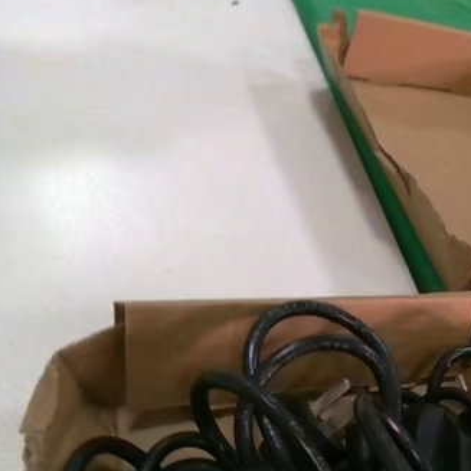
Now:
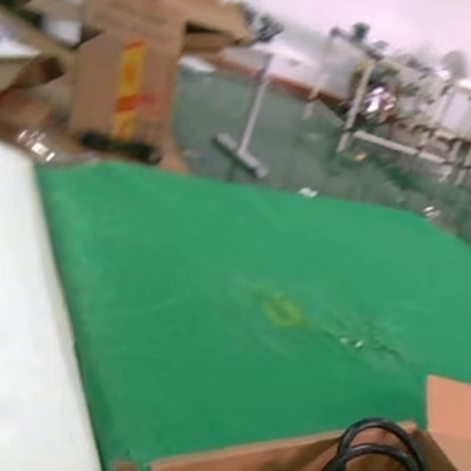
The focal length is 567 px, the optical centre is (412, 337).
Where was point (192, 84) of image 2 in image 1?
out of view
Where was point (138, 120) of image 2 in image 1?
out of view
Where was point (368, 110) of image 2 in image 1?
out of view
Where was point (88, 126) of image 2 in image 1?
out of view
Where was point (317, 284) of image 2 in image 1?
out of view
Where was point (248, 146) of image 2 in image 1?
out of view
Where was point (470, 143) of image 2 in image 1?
out of view
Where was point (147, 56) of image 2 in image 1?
out of view
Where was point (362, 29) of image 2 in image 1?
out of view
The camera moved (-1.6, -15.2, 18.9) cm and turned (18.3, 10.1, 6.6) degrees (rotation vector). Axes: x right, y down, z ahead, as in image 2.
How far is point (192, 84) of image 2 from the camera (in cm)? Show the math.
Same point in image 1: out of view, so can't triangulate
Estimated depth ≈ 428.3 cm
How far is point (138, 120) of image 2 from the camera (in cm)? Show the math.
Same point in image 1: out of view, so can't triangulate
Estimated depth ≈ 156.1 cm
